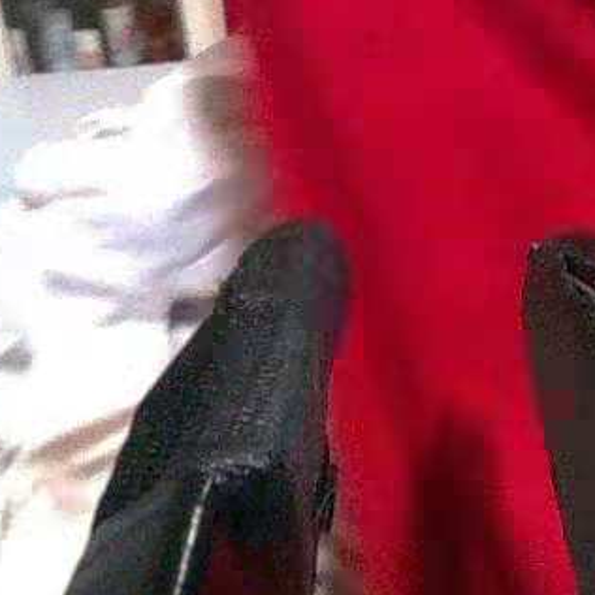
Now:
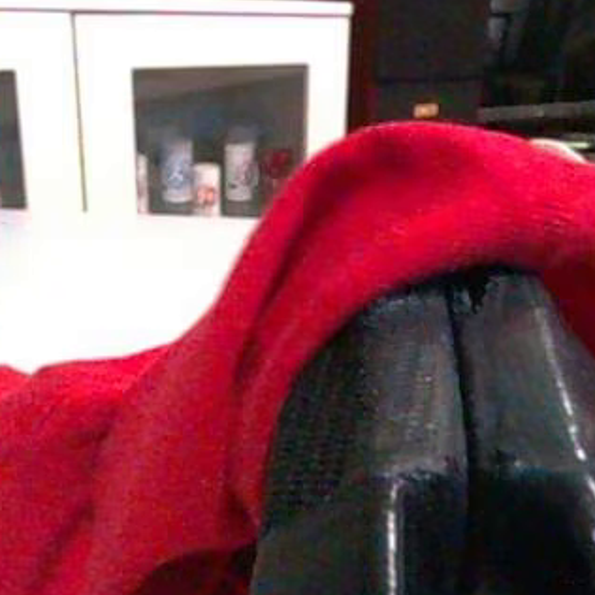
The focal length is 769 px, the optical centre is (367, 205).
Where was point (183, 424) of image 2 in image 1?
on the gripper
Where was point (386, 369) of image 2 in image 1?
on the gripper
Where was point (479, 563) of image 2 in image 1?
on the gripper
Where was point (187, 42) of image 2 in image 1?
out of view
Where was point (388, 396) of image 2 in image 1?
on the gripper
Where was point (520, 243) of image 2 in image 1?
on the gripper
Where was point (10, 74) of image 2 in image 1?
out of view
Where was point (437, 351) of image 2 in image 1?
on the gripper
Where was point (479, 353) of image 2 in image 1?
on the gripper
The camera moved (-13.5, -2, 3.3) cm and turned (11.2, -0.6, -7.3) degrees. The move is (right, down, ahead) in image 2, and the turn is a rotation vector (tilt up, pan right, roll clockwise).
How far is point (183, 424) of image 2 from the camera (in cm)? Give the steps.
Match in image 1: it moves with the camera, so can't triangulate
Estimated depth ≈ 8.0 cm
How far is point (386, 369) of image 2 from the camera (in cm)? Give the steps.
Match in image 1: it moves with the camera, so can't triangulate
Estimated depth ≈ 6.3 cm
